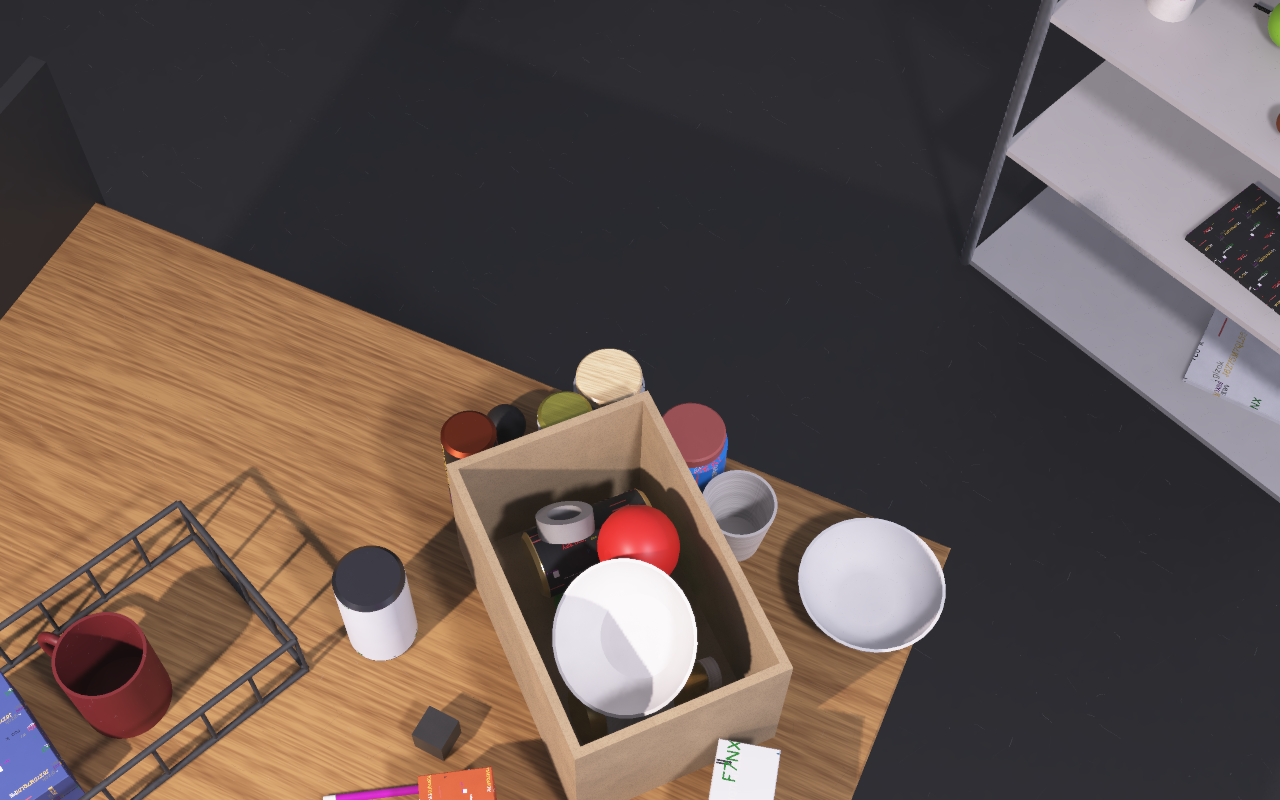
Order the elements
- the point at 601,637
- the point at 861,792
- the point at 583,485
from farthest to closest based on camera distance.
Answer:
1. the point at 861,792
2. the point at 583,485
3. the point at 601,637

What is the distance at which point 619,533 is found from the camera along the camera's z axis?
1.431m

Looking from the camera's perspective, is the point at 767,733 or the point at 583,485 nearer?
the point at 767,733

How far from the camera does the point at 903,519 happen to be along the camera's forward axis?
7.810 ft

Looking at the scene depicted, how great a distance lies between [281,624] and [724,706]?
41.6 centimetres

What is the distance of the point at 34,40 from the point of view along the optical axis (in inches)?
111.69

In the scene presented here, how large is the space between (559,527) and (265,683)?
328mm

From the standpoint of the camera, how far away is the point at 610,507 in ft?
4.952

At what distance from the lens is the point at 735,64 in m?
2.844

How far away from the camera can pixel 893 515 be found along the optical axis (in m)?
2.384

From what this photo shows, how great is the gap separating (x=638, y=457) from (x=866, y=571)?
0.252 metres

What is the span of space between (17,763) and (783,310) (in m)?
1.466

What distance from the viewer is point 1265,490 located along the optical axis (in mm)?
2416

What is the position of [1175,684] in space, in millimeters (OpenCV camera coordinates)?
(749, 398, 2254)

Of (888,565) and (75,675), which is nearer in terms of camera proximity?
(75,675)

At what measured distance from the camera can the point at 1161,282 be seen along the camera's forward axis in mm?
2602

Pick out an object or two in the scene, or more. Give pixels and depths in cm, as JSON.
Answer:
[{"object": "mug", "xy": [105, 668], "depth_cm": 152.3}, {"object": "can", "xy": [375, 602], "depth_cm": 143.6}]

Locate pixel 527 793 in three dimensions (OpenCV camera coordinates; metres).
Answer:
(-0.103, 0.360, 1.473)
